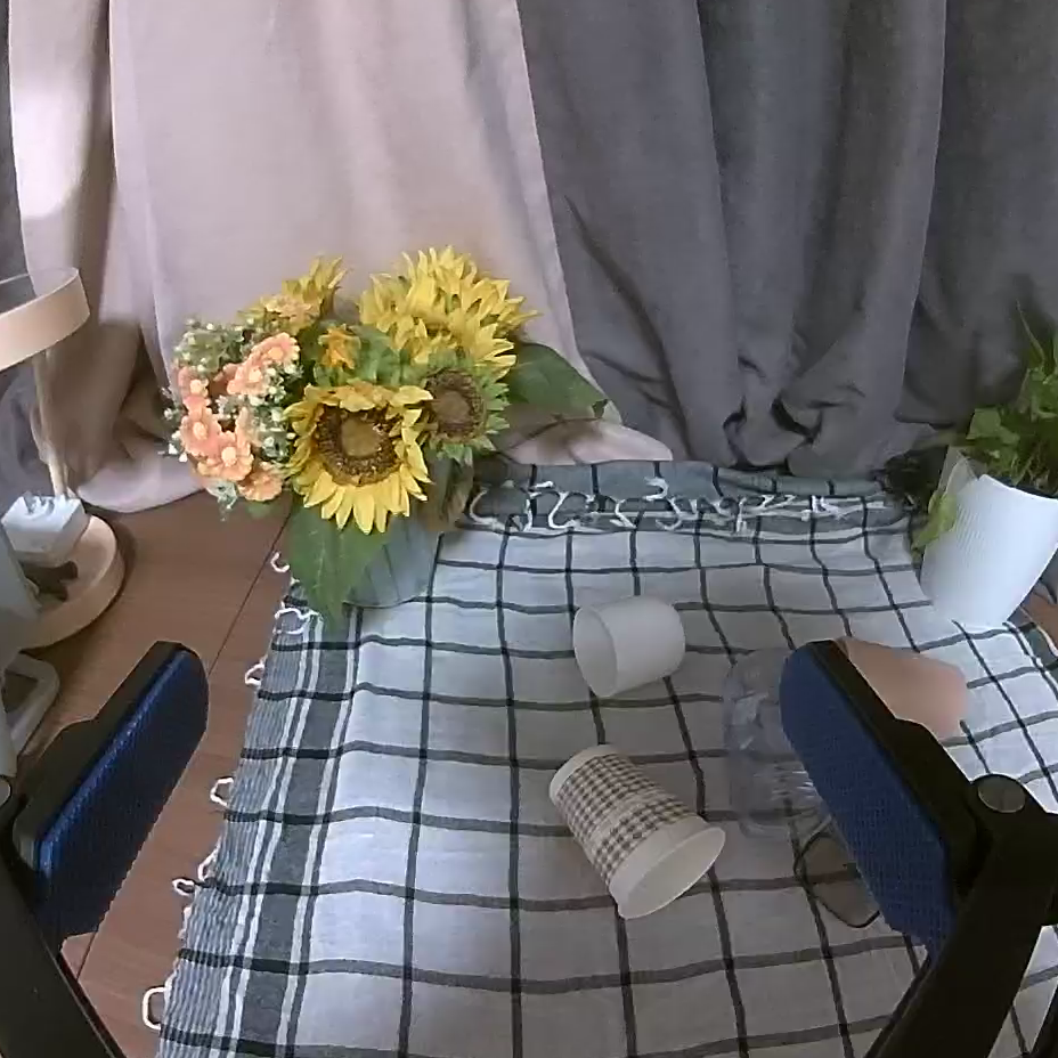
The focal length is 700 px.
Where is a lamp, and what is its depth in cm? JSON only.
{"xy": [2, 325], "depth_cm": 38.9}
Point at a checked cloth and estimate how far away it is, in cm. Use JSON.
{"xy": [408, 962], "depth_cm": 30.7}
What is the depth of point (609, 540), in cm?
65.0
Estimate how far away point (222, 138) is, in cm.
50.0
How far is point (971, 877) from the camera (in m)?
0.05
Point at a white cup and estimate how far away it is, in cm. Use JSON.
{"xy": [629, 643], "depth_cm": 46.1}
